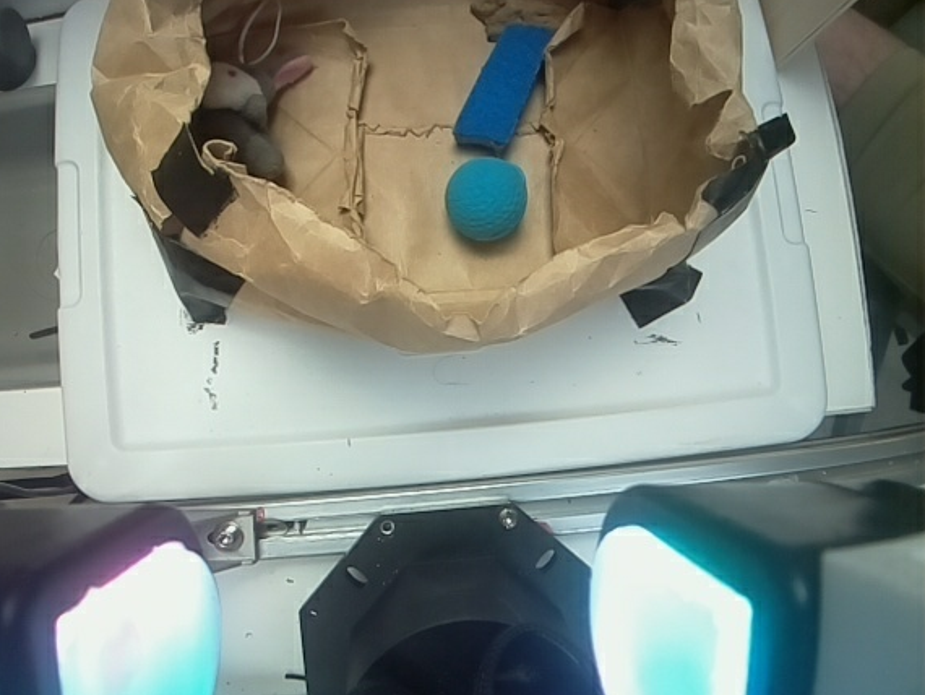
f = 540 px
Moving from the grey toy mouse at 242,114 to the blue ball at 486,200, does the horizontal pixel coordinate increase?
Yes.
Which of the grey toy mouse at 242,114 or the white worktop at 427,406 survives longer if the picture is cropped upward from its bottom?
The grey toy mouse.
If a robot told to pick up whichever of the grey toy mouse at 242,114 or the blue ball at 486,200 is on the left grabbed the wrong one, which did it grab?
The blue ball.
